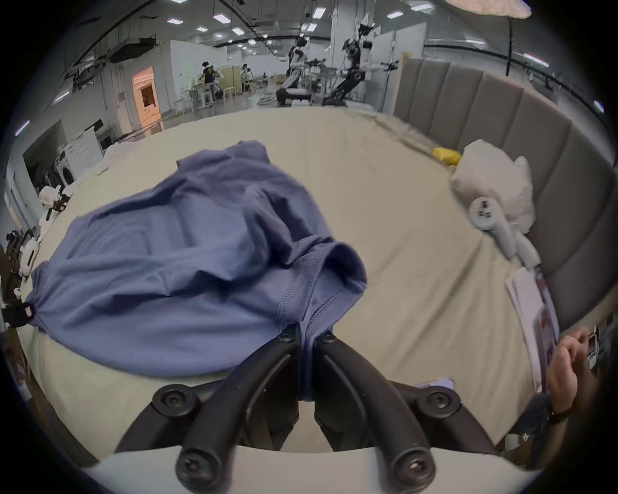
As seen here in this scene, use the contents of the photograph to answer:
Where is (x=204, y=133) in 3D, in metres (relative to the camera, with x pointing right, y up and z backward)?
(-0.322, 0.351, -0.431)

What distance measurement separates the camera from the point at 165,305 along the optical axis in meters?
0.124

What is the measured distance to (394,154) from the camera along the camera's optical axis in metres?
0.347

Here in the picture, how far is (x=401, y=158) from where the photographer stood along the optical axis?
338 millimetres

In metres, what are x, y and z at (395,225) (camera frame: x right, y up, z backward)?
(0.105, 0.027, -0.207)

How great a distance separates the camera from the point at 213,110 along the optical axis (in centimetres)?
331.2

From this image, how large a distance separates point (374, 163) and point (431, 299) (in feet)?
0.853

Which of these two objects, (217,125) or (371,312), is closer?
(371,312)

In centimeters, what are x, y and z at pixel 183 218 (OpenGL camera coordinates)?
(-14.9, 3.5, -18.2)

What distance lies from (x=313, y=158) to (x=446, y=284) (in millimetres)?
280

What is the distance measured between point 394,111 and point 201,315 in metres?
1.042

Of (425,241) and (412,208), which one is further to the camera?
(412,208)

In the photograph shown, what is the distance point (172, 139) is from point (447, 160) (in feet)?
2.830

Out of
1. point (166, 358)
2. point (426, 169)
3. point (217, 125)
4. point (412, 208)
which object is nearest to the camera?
point (166, 358)

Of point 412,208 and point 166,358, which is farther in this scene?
point 412,208

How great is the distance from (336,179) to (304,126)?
0.957ft

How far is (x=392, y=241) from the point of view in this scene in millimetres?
192

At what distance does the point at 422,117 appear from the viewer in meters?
0.507

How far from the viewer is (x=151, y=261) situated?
14.0 cm

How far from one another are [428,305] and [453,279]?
5.5 cm

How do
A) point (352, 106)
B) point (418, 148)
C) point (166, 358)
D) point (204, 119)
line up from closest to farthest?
point (166, 358)
point (418, 148)
point (204, 119)
point (352, 106)

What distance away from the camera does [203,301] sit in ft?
0.433

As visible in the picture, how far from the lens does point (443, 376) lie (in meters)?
0.103
